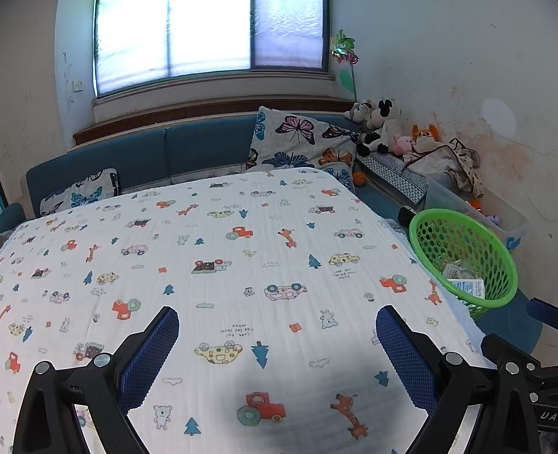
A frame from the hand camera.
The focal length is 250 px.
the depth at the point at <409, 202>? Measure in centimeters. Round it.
104 centimeters
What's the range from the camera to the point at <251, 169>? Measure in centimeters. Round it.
120 centimeters
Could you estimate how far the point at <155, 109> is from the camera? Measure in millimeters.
1440 millimeters
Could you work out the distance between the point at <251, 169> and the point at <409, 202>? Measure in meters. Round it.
0.78 meters
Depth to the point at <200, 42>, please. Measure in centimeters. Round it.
151 centimeters
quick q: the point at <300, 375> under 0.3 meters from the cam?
Yes
